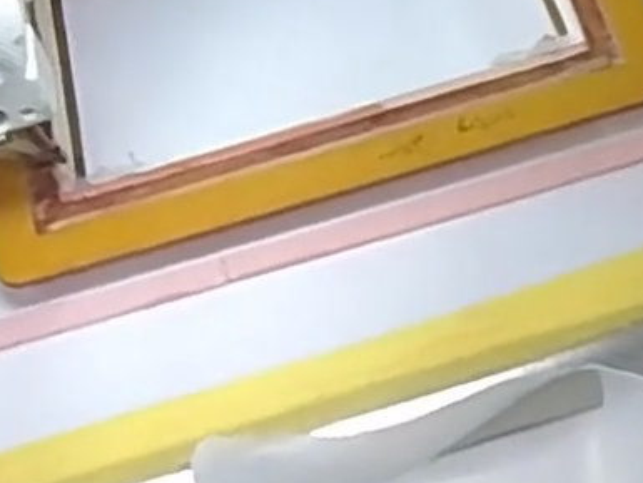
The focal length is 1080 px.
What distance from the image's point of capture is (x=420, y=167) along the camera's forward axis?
1.138 feet

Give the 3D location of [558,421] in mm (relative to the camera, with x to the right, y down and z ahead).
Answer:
(70, 53, 315)

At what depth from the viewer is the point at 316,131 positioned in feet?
1.174

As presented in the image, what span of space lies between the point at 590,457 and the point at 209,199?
0.145 m

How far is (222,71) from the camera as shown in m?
0.400

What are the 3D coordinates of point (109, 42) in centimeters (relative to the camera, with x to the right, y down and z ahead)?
(-7.6, -7.2, 39.2)

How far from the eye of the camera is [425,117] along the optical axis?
34.8 cm

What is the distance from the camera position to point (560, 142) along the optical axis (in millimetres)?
350

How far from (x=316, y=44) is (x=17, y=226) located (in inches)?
5.07

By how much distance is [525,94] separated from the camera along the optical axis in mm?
346

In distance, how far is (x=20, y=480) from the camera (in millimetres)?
343

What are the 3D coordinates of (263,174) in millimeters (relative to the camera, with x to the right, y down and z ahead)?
(-19, -22, 354)

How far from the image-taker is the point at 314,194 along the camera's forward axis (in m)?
0.353

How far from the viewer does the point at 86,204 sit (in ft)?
1.182
